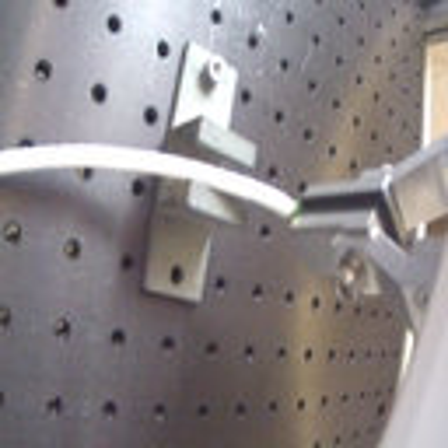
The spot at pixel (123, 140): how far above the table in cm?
about 0.0 cm
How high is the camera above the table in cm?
about 15.0 cm
